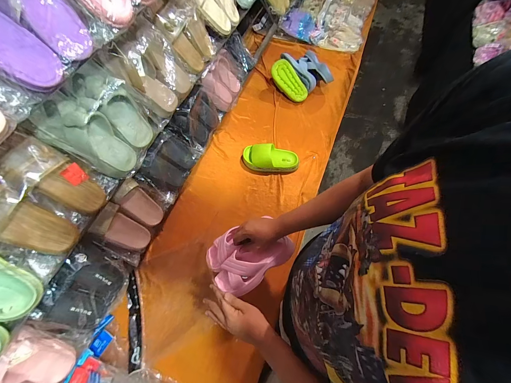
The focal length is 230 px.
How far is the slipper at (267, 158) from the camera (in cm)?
97.4
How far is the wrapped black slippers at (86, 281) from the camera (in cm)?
62.7
